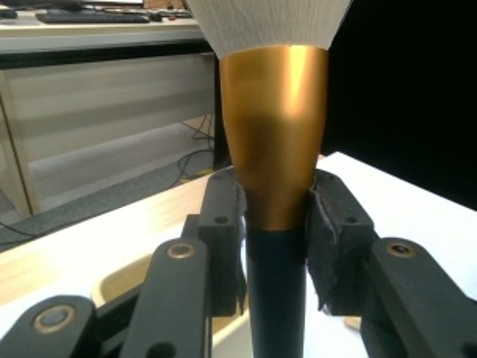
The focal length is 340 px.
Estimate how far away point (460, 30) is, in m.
0.92
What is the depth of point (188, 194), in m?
0.52
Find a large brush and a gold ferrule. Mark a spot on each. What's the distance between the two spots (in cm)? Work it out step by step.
Large brush: pixel (268, 25), depth ≈ 7.0 cm
Gold ferrule: pixel (274, 75), depth ≈ 7.2 cm
Gap in the image plane ≈ 1.0 cm
Depth gap = 7.2 - 7.0 = 0.2 cm
Straight-line distance = sqrt(gap in the image plane^2 + depth gap^2) = sqrt(1.0^2 + 0.2^2) = 1.0 cm
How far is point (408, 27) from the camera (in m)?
1.01
